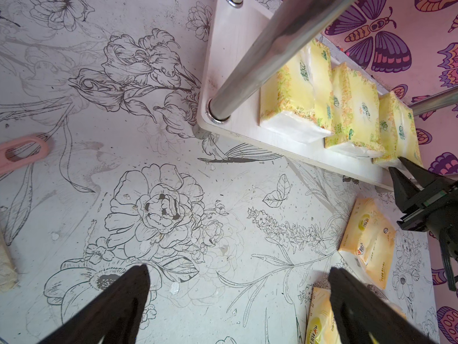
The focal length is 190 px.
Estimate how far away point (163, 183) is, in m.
0.23
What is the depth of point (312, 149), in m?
0.28
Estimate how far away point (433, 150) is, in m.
0.62
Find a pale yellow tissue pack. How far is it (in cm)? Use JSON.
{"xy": [354, 140], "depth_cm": 28.2}
